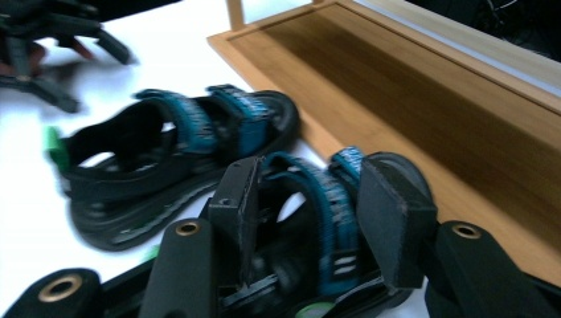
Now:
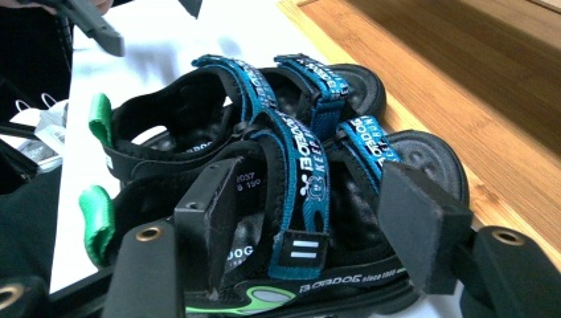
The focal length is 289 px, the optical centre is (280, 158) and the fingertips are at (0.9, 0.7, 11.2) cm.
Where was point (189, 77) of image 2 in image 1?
[132, 108]
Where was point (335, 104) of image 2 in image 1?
[259, 123]
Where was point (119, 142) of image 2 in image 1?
[75, 167]
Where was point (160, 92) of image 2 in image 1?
[108, 122]
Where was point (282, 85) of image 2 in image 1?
[216, 110]
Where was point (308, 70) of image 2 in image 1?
[234, 98]
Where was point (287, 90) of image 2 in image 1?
[219, 115]
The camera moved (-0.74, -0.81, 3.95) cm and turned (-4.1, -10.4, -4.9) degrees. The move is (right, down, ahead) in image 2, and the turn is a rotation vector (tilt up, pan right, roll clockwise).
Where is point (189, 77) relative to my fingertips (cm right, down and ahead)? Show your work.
In image 1: (132, 108)
Lens distortion: small
Corrected for the turn = (132, 108) rotated by (4.1, 10.4, 4.9) degrees = (197, 81)
Shift in x = 197 - 189 = 8 px, too small to triangulate
Depth by eye ≈ 17.1 cm
Right of the camera = (x - centre x) · depth / focal length = (189 - 280) · 17.1 / 289 = -5.4 cm
Down from the camera = (y - centre y) · depth / focal length = (77 - 158) · 17.1 / 289 = -4.8 cm
From the fingertips = (right, down, depth) - fingertips = (-5.4, -4.8, 17.1) - (0.9, 0.7, 11.2) = (-6.3, -5.5, 5.9) cm
Between the fingers? no
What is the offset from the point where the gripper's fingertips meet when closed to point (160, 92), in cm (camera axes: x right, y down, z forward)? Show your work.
In image 1: (108, 122)
Lens distortion: small, but the point shifts too little to triangulate reliably
Depth by eye ≈ 17.4 cm
Right of the camera = (x - centre x) · depth / focal length = (160 - 280) · 17.4 / 289 = -7.2 cm
Down from the camera = (y - centre y) · depth / focal length = (92 - 158) · 17.4 / 289 = -4.0 cm
From the fingertips = (right, down, depth) - fingertips = (-7.2, -4.0, 17.4) - (0.9, 0.7, 11.2) = (-8.1, -4.7, 6.2) cm
Between the fingers? no
